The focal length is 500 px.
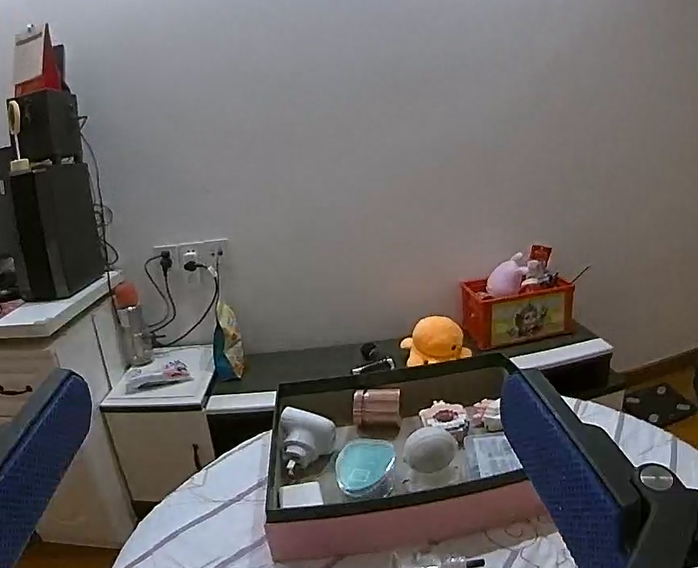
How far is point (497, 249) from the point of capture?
1595mm

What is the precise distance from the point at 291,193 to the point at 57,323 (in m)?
0.785

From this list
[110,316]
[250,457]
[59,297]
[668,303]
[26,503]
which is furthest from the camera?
[668,303]

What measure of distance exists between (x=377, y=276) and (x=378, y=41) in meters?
0.738

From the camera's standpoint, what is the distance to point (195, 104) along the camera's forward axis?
54.73 inches

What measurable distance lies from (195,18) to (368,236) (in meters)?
0.879

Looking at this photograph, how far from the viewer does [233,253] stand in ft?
4.973

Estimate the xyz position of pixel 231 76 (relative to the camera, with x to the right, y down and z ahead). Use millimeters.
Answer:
(-348, -626, 1380)

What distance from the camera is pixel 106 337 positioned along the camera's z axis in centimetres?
130.9

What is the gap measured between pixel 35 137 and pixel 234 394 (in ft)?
2.969

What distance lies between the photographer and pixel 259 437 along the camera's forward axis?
1.853 ft

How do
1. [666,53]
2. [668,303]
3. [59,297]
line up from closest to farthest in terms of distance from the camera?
[59,297], [666,53], [668,303]

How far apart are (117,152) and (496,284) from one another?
4.103 feet

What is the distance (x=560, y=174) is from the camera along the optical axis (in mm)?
1555

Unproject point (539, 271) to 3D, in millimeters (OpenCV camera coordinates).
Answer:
(633, -29, 1564)

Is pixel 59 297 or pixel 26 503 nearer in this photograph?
pixel 26 503

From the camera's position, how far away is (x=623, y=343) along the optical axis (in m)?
1.748

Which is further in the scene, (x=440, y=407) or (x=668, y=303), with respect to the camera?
(x=668, y=303)

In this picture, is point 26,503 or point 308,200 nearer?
point 26,503

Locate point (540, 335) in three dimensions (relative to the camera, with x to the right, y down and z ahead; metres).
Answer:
(0.593, 0.166, 1.448)

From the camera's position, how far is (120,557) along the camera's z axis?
1.182ft

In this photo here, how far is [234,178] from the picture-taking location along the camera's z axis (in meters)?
1.458

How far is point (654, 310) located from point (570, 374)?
748mm
